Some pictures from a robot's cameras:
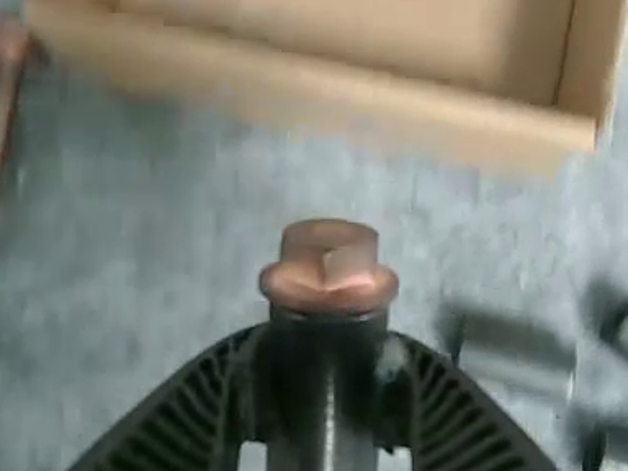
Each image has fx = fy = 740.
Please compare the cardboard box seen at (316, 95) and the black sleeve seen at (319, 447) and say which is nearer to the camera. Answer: the black sleeve
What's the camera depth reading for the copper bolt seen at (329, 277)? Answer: 0.108 m
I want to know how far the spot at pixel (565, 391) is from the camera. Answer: 0.215 m
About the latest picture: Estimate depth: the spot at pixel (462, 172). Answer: 0.238 m
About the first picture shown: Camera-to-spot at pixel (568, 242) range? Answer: 0.232 m
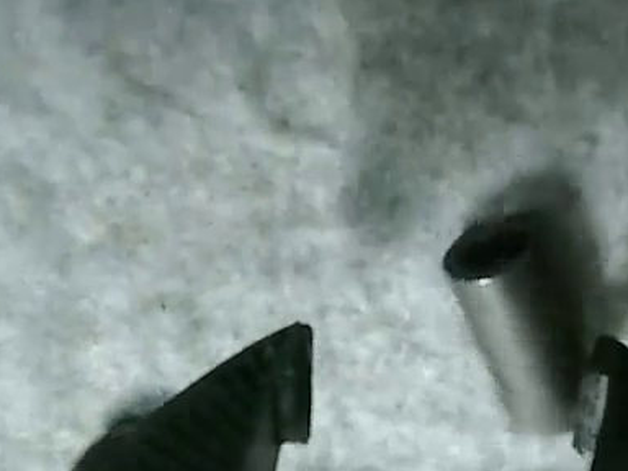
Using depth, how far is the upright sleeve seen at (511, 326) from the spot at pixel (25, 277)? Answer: 0.088 m
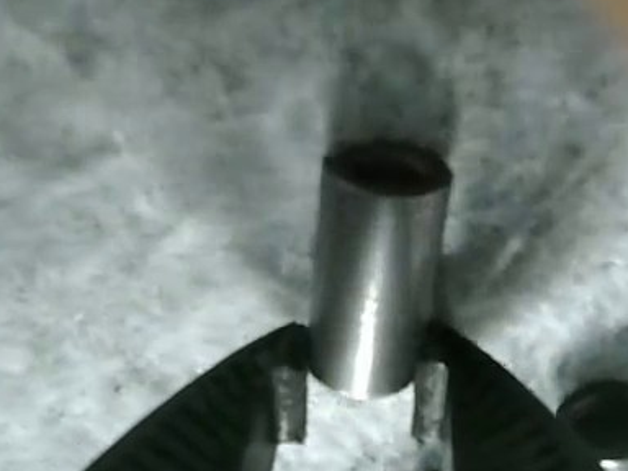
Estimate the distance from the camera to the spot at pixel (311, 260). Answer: 0.119 m
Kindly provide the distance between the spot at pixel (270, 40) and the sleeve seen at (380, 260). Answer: 0.034 m
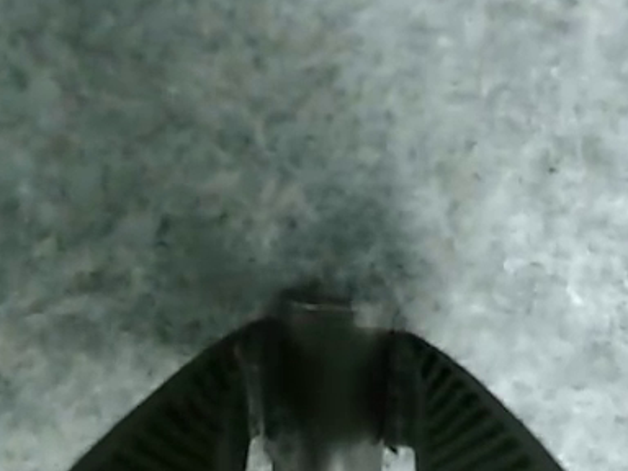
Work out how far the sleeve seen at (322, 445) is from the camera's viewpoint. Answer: 0.110 m
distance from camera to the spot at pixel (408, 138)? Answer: 0.115 m
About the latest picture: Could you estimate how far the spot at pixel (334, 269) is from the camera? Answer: 0.119 m
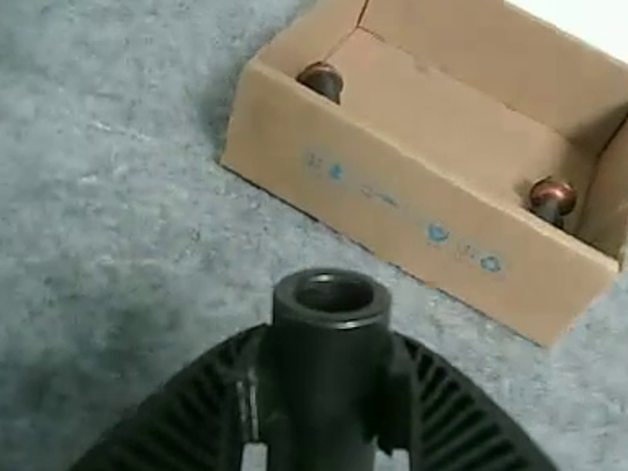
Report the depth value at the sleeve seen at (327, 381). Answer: 0.113 m
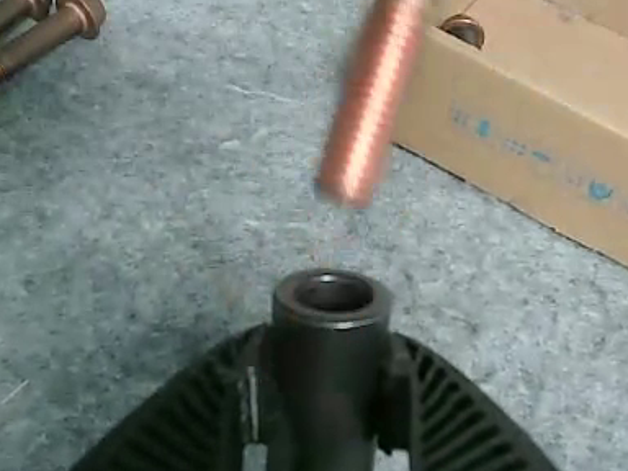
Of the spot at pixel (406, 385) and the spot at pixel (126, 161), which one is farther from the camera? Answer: the spot at pixel (126, 161)
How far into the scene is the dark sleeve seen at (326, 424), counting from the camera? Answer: 0.116 m
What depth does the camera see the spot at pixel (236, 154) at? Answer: 0.263 m
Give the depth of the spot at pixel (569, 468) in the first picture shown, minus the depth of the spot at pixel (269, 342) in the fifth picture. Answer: 0.104 m
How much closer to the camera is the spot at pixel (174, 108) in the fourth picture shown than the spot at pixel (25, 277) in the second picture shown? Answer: 0.023 m
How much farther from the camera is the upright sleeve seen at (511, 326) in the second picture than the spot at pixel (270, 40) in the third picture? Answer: 0.021 m
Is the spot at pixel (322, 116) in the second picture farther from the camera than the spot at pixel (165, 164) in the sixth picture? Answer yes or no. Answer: no
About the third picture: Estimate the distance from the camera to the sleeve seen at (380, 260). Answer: 0.098 m
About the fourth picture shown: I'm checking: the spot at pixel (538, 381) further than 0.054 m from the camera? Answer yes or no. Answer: yes
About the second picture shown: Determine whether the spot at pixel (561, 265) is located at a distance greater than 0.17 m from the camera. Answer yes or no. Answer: no
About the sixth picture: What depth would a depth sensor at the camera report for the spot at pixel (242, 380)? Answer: 0.112 m
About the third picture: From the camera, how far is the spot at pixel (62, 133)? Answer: 0.114 m
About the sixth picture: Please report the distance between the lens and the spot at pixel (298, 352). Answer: 0.113 m
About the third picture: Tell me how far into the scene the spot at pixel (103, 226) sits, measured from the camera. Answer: 0.121 m
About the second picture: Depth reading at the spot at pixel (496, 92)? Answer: 0.108 m
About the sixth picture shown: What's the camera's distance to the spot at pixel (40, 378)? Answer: 0.201 m
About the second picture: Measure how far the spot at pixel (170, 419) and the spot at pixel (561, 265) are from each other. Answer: 0.065 m
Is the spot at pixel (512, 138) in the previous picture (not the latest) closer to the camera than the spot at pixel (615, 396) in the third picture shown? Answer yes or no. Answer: no
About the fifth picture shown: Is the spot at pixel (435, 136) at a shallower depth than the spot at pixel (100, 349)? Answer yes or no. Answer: no
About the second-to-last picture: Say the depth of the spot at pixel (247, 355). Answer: 0.116 m
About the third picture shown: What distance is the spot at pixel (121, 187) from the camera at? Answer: 0.117 m
